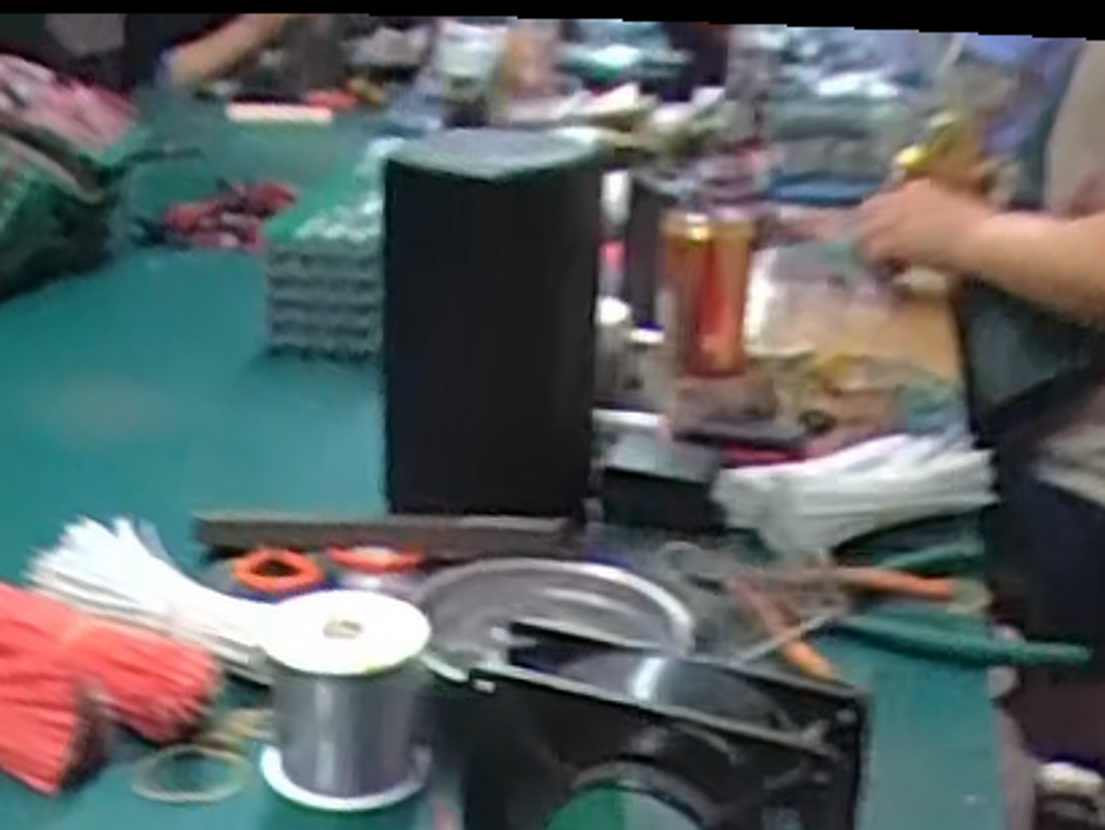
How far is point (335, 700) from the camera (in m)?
0.598
